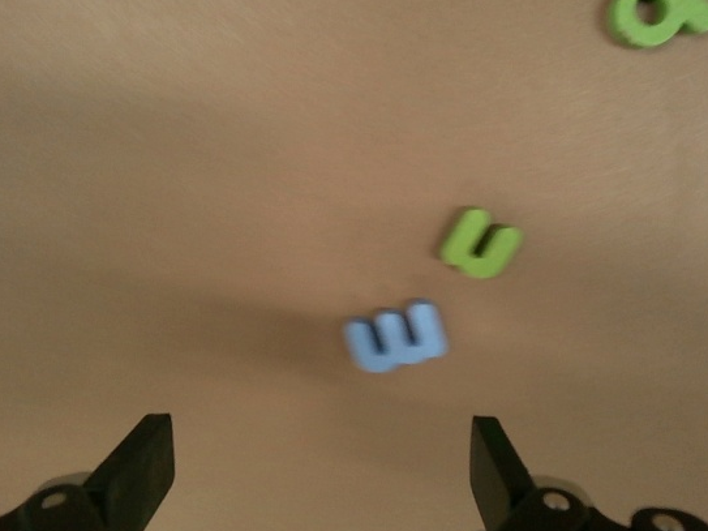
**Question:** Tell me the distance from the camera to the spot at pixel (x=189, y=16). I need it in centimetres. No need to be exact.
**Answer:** 19

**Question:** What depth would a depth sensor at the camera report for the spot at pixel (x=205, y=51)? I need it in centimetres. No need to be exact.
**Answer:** 19

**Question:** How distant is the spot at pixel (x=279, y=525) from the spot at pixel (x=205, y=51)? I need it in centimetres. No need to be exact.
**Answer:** 21

